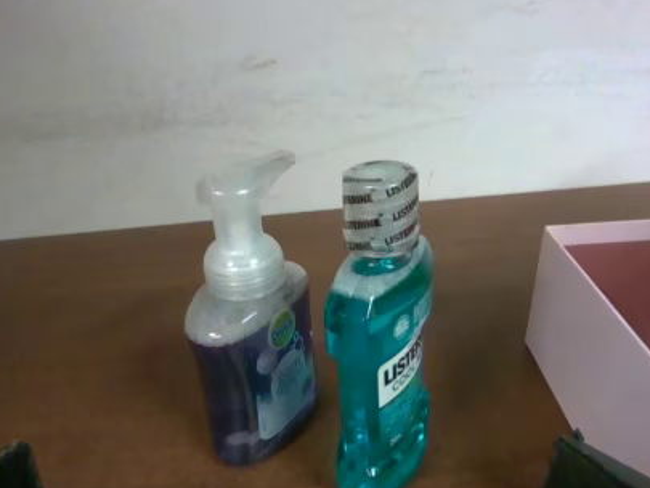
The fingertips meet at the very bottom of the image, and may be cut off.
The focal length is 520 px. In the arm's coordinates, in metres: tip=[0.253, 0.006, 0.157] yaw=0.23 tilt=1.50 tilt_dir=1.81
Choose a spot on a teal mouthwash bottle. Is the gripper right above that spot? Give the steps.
Teal mouthwash bottle: at (381, 355)
Where the gripper would land: below the picture
Gap right in the picture ≈ 0.031 m
Gap up in the picture ≈ 0.111 m
Picture right, in the arm's axes = (cos(yaw), sin(yaw)) = (cos(0.23), sin(0.23)) = (0.974, 0.228)
Picture up, in the arm's axes = (-sin(yaw), cos(yaw)) = (-0.228, 0.974)
Move = gap right * picture right + gap up * picture up = 0.031 * (0.974, 0.228) + 0.111 * (-0.228, 0.974) = (0.005, 0.115) m
New position = tip + move = (0.253, 0.006) + (0.005, 0.115) = (0.258, 0.121) m
Length of the move = sqrt(0.005^2 + 0.115^2) = 0.115 m
Lined up (within 0.02 m)? 0.115 >= 0.02, so no
